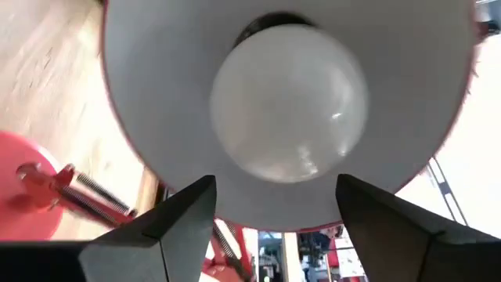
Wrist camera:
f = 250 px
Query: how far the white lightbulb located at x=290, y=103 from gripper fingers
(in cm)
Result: 3.5 centimetres
